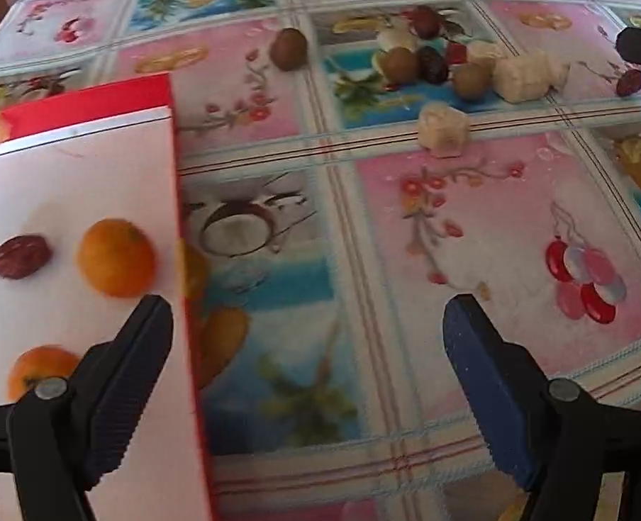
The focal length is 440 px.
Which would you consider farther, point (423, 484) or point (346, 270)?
point (346, 270)

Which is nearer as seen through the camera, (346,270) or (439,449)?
(439,449)

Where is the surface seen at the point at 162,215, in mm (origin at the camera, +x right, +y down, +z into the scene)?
(-71, -19, 186)

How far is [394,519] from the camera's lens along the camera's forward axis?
126 mm

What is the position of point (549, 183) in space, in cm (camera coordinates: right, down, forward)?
(11.4, -3.4, 19.3)

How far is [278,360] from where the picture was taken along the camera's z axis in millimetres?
158

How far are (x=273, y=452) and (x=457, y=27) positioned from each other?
0.283 metres

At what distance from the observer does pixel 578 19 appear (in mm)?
275

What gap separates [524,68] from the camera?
20.6cm

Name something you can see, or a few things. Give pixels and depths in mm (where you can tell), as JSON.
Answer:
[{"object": "red date", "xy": [21, 258], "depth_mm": 158}, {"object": "red-rimmed white tray", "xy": [171, 176]}, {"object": "pale chunk", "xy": [442, 130], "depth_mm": 192}]

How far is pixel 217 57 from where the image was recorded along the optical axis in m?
0.255

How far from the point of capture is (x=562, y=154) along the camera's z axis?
0.202 m

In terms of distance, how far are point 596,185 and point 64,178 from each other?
0.276 m

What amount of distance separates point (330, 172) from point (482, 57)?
124 millimetres

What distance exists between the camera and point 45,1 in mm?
326

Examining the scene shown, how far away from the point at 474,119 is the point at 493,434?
0.183 m

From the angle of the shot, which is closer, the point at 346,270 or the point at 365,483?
the point at 365,483

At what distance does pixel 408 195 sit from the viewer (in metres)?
0.193
